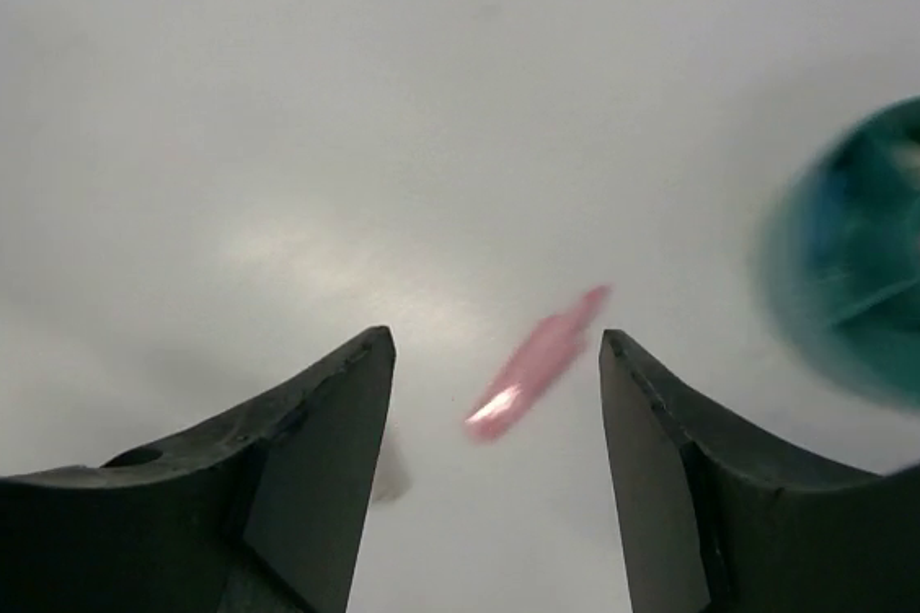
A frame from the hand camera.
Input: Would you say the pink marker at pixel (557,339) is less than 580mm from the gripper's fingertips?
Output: Yes.
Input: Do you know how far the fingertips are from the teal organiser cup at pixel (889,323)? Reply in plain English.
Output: About 243mm from the teal organiser cup.
